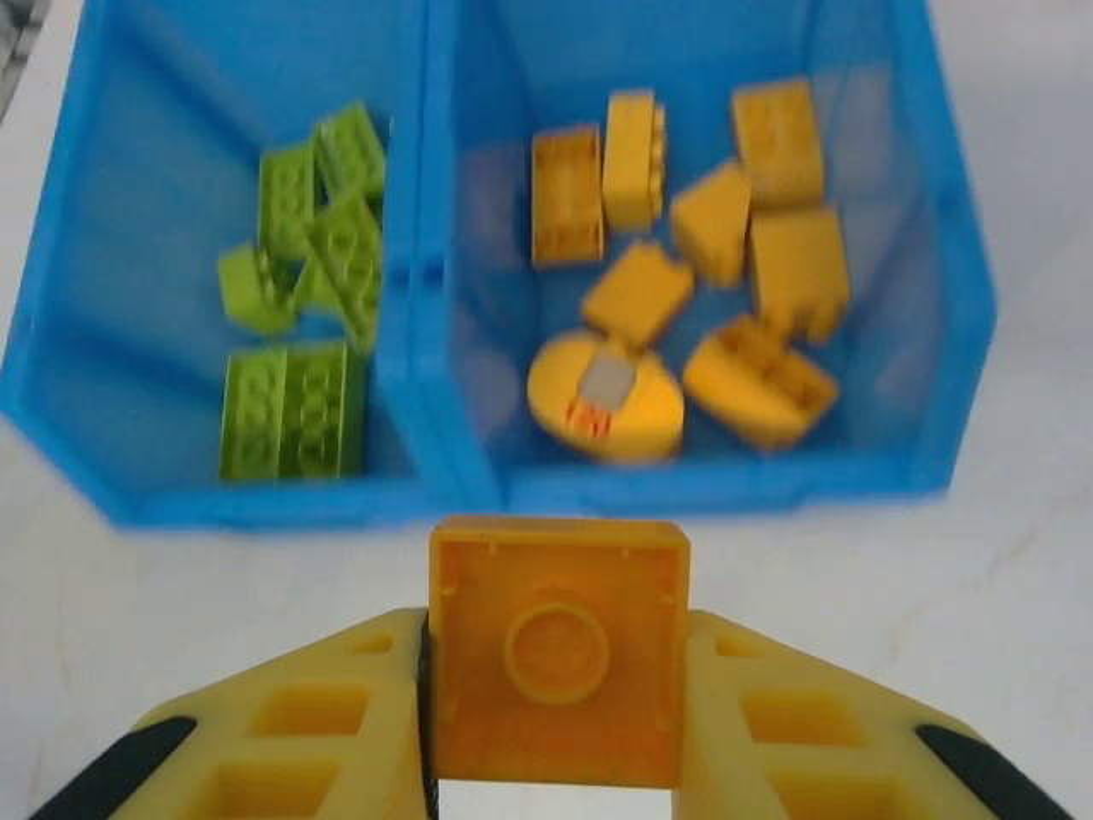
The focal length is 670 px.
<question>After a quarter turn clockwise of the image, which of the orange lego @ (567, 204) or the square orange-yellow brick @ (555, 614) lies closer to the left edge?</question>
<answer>the square orange-yellow brick</answer>
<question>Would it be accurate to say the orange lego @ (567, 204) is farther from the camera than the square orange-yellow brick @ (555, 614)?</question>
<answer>yes</answer>
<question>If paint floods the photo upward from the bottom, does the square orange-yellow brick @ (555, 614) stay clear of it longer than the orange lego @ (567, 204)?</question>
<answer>no</answer>
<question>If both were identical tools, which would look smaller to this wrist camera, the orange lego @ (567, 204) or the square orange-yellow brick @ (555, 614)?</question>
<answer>the orange lego</answer>
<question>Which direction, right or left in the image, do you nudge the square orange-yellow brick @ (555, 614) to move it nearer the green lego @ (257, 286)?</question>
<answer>left</answer>
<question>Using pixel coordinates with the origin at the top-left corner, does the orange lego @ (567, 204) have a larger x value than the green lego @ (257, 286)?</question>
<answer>yes</answer>
